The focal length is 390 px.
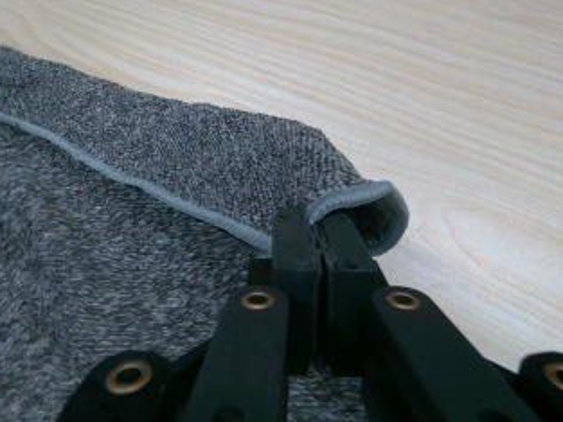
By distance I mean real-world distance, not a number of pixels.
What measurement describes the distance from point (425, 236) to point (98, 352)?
0.158m

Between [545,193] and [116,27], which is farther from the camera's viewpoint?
[116,27]

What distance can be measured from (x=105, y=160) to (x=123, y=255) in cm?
5.4

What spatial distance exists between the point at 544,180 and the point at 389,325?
18.1 cm

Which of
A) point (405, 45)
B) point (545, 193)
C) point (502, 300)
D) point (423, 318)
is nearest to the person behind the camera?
point (423, 318)

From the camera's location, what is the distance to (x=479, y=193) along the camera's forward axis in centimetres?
19.9

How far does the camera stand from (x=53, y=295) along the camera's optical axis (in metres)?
0.178

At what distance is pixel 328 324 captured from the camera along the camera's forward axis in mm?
82

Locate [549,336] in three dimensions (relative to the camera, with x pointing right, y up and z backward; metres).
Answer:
(0.114, -0.054, -0.167)

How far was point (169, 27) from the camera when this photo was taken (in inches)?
10.48

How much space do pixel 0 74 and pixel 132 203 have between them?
12.0 centimetres

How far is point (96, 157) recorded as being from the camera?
0.206m

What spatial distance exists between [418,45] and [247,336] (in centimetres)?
24.2

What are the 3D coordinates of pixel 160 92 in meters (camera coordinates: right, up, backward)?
(-0.075, 0.073, -0.240)

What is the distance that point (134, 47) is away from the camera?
25.9cm

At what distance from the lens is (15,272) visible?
0.185 metres

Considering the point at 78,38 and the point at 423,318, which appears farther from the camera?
the point at 78,38

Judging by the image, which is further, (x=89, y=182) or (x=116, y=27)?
(x=116, y=27)

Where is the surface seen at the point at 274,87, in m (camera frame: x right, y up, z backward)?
(-0.004, 0.075, -0.238)

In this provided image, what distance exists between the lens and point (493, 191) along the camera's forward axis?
0.199 m

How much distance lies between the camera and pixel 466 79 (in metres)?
0.234

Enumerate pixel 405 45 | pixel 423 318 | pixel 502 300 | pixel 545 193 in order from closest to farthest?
1. pixel 423 318
2. pixel 502 300
3. pixel 545 193
4. pixel 405 45

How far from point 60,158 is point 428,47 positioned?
232mm
